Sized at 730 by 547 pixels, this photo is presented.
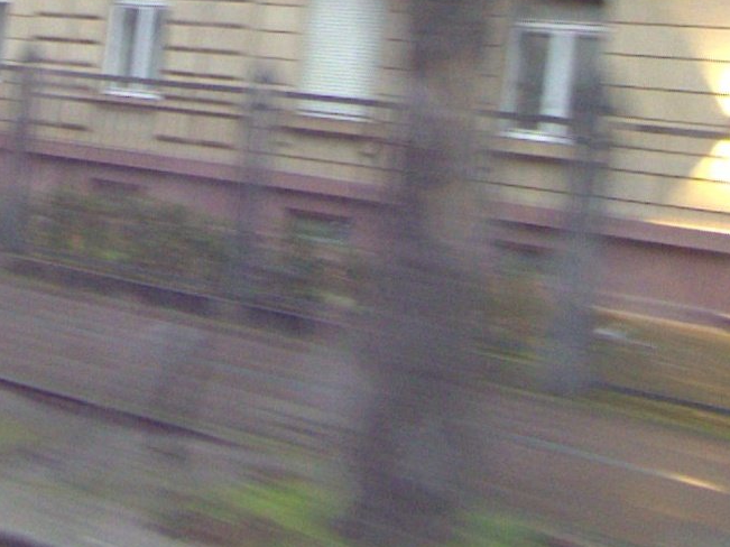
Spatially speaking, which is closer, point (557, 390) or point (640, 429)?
point (640, 429)

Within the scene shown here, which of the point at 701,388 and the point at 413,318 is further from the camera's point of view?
the point at 701,388

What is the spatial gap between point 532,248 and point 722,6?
3.53 m

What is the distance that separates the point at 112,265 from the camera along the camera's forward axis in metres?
9.91

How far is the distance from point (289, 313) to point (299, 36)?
23.8 ft

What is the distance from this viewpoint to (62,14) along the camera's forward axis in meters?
16.8

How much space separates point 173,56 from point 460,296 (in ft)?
41.1

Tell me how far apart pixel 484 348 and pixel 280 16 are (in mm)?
11918

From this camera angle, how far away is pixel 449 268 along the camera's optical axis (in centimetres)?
435

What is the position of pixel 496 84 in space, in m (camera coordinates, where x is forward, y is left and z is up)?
(4.40, -0.50, 0.71)

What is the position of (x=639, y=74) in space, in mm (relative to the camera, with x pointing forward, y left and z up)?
(14012, -3253, 2341)

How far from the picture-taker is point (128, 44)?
17.1 meters

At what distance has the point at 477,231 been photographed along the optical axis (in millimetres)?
4392

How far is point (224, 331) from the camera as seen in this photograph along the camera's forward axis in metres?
9.17

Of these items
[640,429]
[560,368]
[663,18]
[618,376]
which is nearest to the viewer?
[640,429]

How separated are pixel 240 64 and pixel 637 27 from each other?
531cm

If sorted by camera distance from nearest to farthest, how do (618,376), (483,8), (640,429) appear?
1. (483,8)
2. (640,429)
3. (618,376)

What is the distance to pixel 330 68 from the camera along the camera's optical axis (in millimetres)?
15636

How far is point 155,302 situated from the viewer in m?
9.59

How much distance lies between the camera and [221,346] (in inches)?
339

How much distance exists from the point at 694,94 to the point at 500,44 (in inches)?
396

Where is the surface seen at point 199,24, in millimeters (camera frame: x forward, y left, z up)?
(15916, 2428, 3518)

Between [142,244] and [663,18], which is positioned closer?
[142,244]
